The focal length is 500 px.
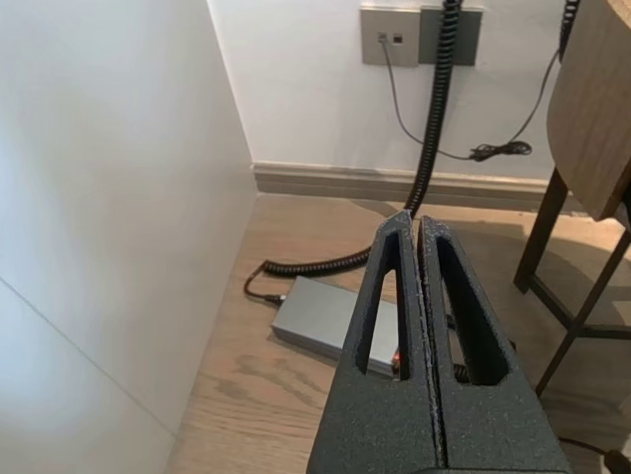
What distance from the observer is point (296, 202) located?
0.987 metres

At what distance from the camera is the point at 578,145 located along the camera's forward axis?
39.2 cm

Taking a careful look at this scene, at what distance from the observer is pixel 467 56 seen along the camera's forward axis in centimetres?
71.1

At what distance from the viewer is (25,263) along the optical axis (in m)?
0.447

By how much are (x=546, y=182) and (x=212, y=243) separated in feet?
1.929

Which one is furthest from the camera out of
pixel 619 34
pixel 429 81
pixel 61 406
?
pixel 429 81

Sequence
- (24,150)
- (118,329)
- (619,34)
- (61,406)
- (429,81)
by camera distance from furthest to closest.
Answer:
1. (429,81)
2. (118,329)
3. (61,406)
4. (24,150)
5. (619,34)

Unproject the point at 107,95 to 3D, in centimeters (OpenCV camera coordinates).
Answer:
(-20.7, -14.2, 53.4)

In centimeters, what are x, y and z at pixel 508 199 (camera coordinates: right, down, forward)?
(36.1, -7.0, 90.5)

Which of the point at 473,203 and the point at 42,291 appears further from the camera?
the point at 473,203

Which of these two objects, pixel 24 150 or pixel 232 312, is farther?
pixel 232 312

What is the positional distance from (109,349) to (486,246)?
62.9cm

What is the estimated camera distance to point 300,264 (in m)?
0.891

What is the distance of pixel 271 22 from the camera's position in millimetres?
734

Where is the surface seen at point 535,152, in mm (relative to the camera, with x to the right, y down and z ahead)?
(375, -144, 821)

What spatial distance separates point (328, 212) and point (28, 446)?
61.6cm

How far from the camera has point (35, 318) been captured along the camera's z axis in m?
0.462

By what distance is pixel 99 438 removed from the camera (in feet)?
1.817

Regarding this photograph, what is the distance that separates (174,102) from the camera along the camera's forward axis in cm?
66.3

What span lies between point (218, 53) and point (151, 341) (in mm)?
430

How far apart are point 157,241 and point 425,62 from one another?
0.446m

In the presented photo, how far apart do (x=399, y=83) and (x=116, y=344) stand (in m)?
0.532

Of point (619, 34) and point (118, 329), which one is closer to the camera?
point (619, 34)
